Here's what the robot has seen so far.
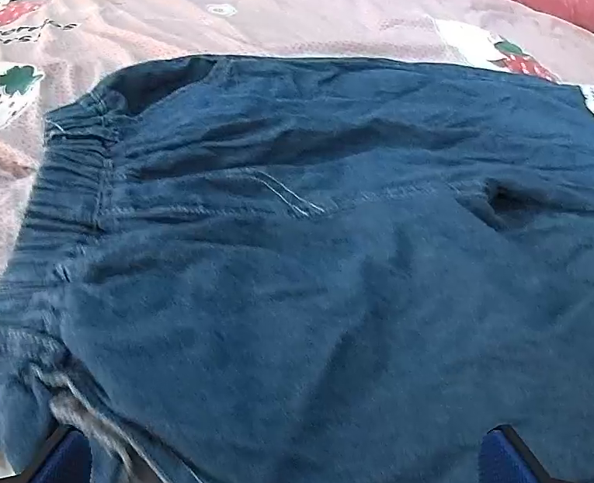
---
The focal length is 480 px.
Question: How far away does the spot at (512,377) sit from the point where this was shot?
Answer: 17.4 cm

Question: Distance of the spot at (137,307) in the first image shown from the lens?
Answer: 15.6 cm

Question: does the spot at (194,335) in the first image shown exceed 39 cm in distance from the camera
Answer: no

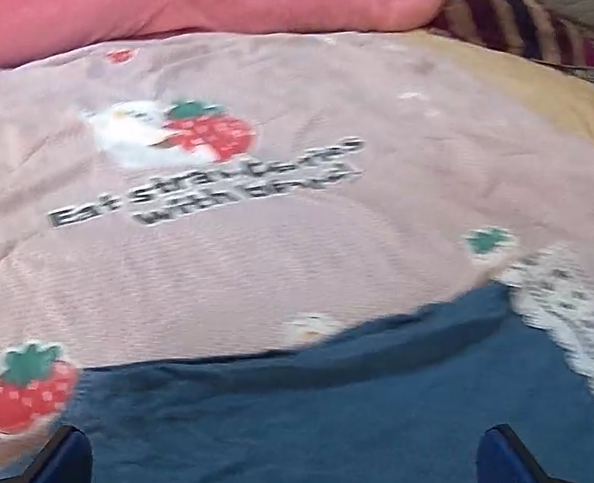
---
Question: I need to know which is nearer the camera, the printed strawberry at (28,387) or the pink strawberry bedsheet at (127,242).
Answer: the printed strawberry

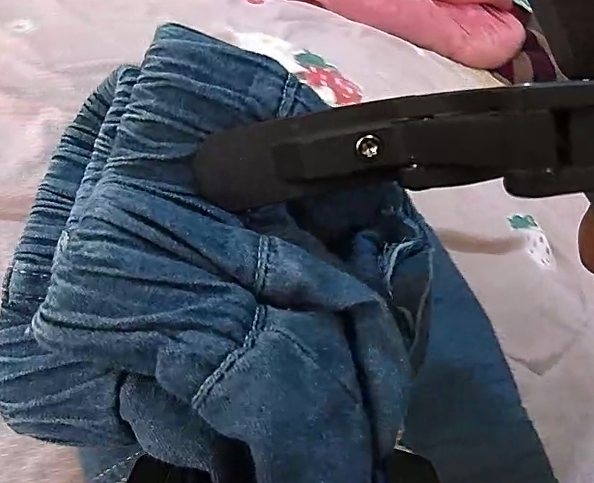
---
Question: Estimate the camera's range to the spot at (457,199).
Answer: 42.0 cm

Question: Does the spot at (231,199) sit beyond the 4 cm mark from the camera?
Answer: yes

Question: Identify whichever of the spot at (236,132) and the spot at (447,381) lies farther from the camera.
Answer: the spot at (447,381)

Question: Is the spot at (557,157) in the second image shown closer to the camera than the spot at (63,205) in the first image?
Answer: no

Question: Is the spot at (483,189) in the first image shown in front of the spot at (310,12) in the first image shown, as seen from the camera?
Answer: yes

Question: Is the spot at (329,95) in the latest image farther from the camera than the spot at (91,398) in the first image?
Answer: yes

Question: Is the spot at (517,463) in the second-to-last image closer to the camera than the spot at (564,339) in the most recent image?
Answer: yes

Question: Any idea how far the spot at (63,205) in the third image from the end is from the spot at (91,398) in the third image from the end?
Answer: 9.7 cm

